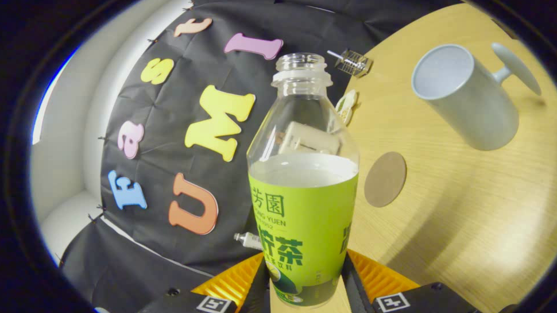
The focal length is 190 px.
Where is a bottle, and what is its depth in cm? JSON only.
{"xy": [302, 151], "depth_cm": 7.9}
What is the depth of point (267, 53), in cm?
62.9
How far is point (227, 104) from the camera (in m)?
0.673
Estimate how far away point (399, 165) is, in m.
0.271
